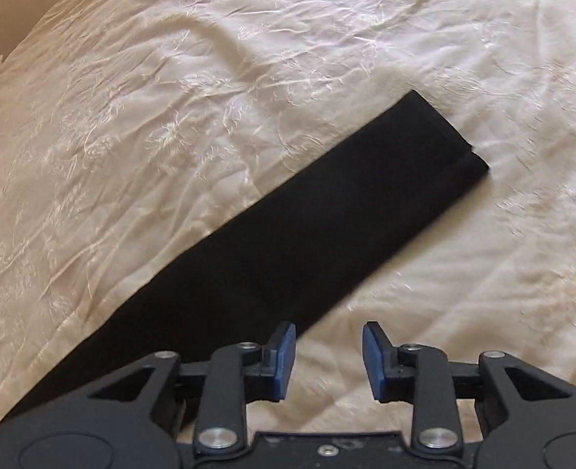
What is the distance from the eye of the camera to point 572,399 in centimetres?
5.3

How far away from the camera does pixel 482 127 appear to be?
253mm

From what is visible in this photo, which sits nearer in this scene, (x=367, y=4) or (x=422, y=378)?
(x=422, y=378)

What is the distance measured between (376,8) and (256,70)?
148 millimetres

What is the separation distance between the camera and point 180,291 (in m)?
0.306

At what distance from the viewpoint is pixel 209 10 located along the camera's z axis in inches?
18.03

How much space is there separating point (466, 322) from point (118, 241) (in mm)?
326

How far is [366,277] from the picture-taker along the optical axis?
25.4 centimetres

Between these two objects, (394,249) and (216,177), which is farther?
(216,177)

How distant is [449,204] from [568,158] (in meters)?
0.104

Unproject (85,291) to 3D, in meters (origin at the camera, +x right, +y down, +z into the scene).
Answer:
(-0.219, 0.059, 0.357)

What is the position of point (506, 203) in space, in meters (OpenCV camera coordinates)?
(0.151, -0.022, 0.228)

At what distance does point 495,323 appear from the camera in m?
0.206

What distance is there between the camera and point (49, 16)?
857 mm

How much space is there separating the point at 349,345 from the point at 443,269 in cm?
8.2

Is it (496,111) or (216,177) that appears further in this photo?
(216,177)

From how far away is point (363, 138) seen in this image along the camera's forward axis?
0.288 m
